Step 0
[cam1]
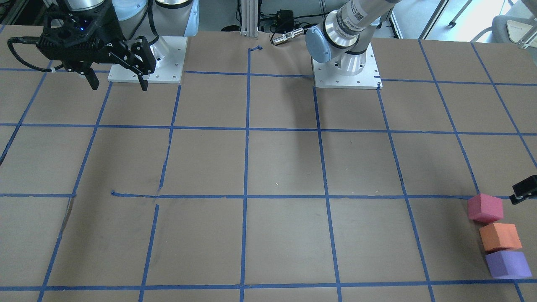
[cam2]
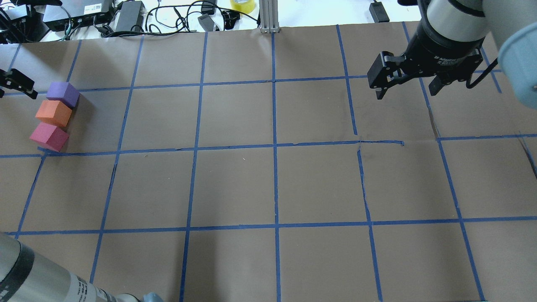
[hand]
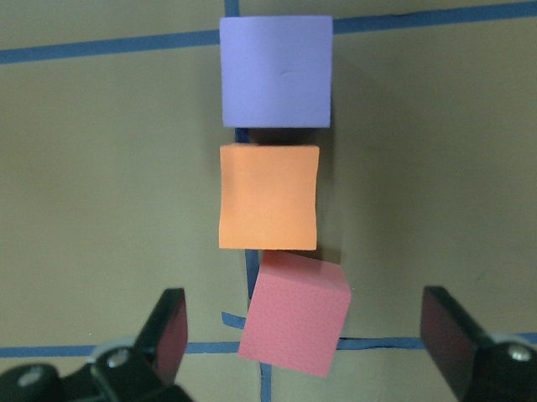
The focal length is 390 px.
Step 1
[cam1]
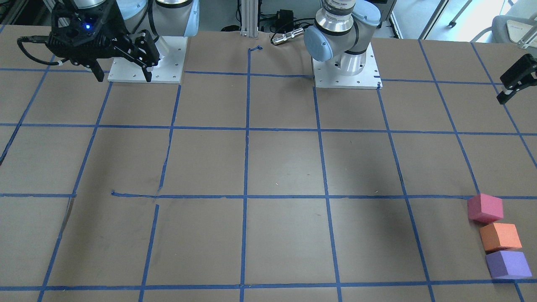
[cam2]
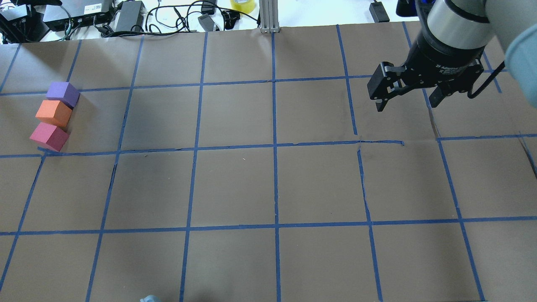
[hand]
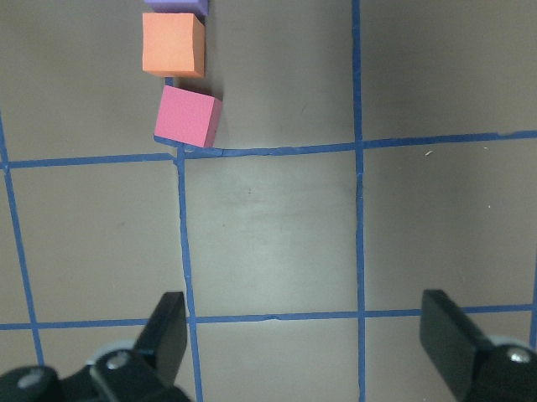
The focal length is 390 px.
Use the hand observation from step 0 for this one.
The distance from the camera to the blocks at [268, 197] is twenty-three centimetres.
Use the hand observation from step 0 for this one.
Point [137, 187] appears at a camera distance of twenty-nine centimetres.
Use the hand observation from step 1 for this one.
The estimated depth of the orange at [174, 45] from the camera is forty-four centimetres.
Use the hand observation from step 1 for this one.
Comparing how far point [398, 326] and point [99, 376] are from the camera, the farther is point [398, 326].
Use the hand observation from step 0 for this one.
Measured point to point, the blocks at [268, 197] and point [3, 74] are twenty-two centimetres apart.
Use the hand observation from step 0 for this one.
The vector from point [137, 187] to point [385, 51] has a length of twenty centimetres.
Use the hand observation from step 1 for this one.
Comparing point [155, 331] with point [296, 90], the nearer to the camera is point [155, 331].
